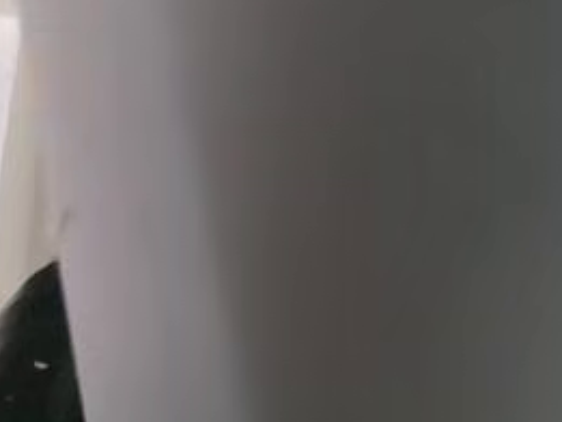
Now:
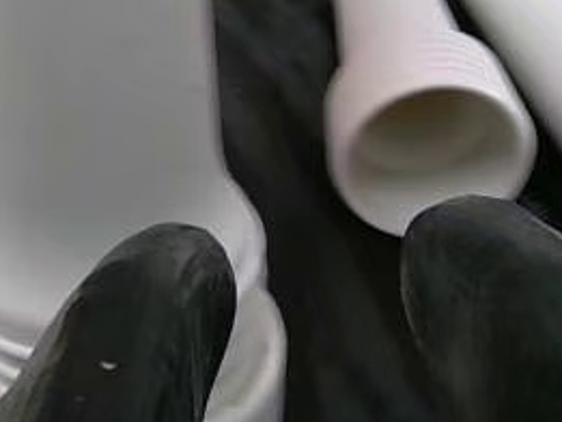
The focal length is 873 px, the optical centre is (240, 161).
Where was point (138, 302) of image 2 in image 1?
on the gripper
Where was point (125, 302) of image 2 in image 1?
on the gripper
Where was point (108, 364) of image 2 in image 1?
on the gripper
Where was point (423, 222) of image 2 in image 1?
on the gripper
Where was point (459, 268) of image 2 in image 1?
on the gripper
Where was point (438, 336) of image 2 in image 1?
on the gripper
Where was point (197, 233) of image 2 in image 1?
on the gripper
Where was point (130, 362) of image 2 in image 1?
on the gripper
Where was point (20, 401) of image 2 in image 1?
on the gripper
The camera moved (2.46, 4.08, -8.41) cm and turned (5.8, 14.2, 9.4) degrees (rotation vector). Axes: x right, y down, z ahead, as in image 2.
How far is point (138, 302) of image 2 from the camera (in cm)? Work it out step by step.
Same point in image 1: it moves with the camera, so can't triangulate
Estimated depth ~ 7.5 cm
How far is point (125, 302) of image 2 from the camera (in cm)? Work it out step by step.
Same point in image 1: it moves with the camera, so can't triangulate
Estimated depth ~ 7.5 cm
